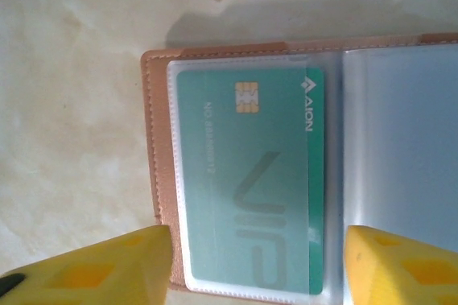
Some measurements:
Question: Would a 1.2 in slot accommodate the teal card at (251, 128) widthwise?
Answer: No.

